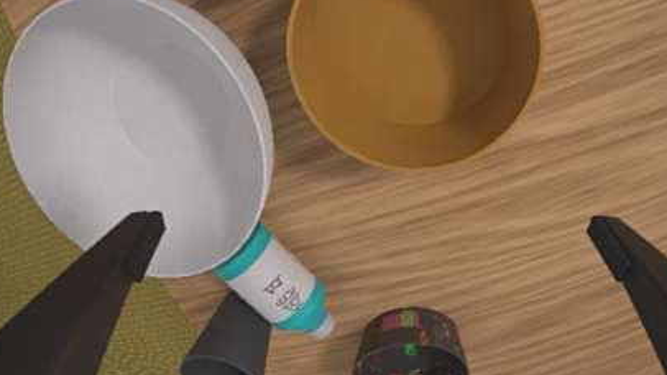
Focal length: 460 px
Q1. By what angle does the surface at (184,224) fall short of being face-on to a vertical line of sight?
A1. 56°

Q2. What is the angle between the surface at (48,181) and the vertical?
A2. 9°

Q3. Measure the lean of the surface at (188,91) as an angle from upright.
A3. 90°

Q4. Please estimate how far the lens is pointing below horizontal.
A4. 59°

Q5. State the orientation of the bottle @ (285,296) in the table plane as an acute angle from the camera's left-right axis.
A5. 50°

